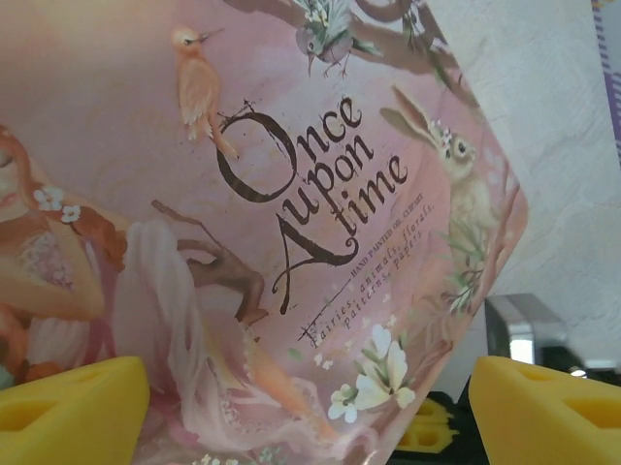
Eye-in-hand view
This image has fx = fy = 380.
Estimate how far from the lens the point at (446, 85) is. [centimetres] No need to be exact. The camera is 16 centimetres from the point at (446, 85).
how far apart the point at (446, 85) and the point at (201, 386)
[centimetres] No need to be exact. That's roughly 15 centimetres.
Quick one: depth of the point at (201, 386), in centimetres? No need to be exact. Close to 10 centimetres.
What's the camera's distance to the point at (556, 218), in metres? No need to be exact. Around 0.38 metres.
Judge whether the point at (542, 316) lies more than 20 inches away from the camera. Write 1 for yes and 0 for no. 0
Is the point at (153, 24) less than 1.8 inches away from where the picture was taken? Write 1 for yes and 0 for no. 0
